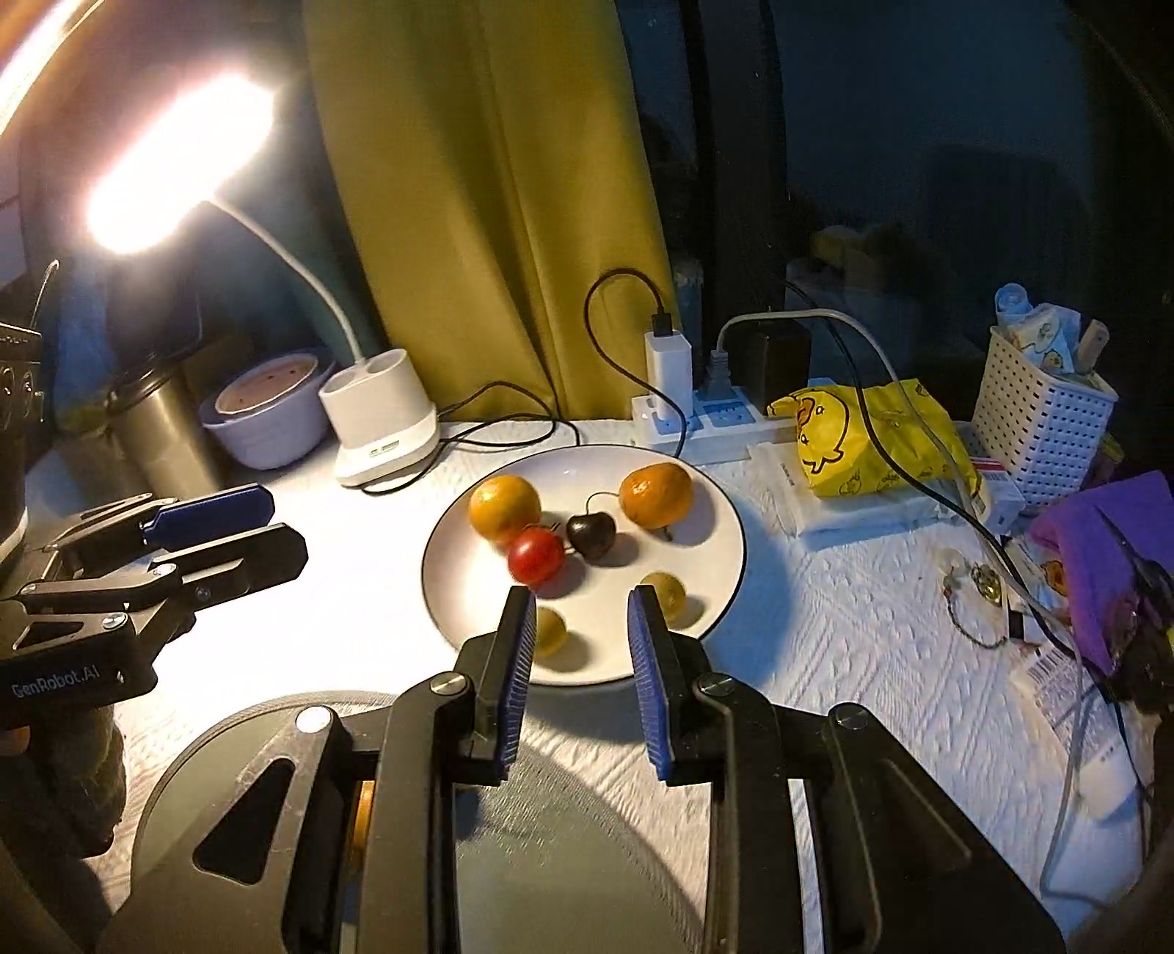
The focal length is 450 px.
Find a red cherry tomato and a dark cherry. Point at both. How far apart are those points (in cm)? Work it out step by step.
Red cherry tomato: at (537, 557), depth ≈ 23.8 cm
Dark cherry: at (591, 533), depth ≈ 24.8 cm
Offset across the image ≈ 3.1 cm
Depth offset = 24.8 - 23.8 = 1.0 cm
Straight-line distance = √(offset across the image² + depth offset²) = √(3.1² + 1.0²) = 3.3 cm
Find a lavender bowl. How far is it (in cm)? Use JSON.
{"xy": [265, 425], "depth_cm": 32.8}
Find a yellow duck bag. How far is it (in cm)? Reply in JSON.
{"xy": [847, 455], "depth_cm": 23.3}
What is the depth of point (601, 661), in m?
0.206
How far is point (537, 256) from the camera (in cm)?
30.7
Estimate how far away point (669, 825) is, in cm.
14.2
